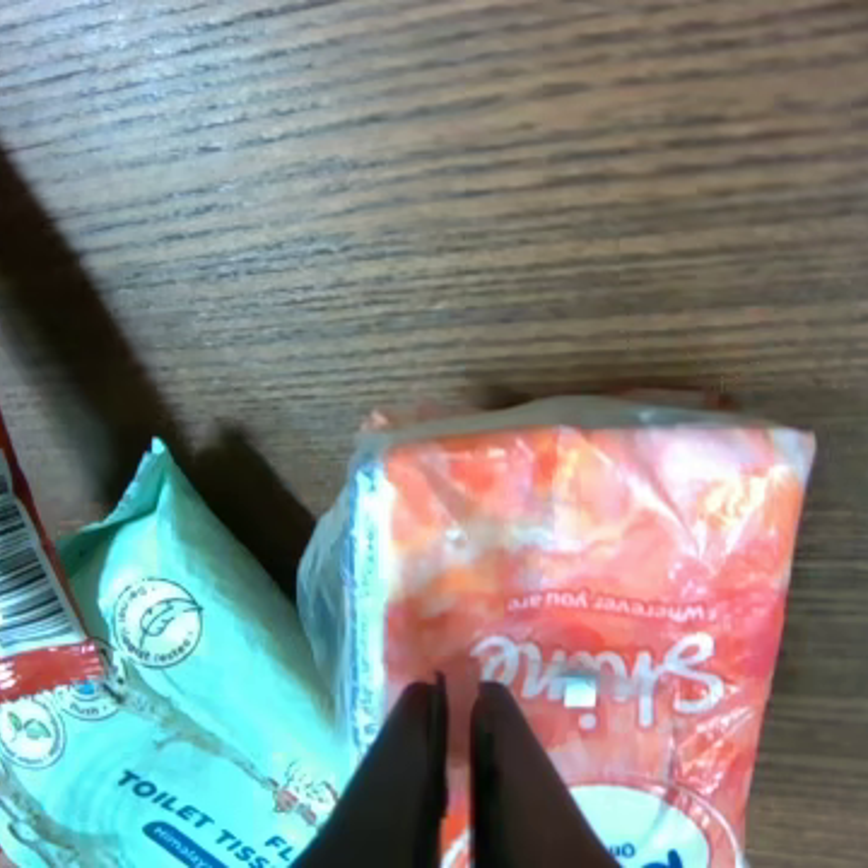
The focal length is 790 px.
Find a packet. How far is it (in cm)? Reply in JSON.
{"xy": [548, 555], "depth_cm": 9.3}
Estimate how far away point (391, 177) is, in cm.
11.3
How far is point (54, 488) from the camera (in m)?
0.150
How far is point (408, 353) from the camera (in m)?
0.122
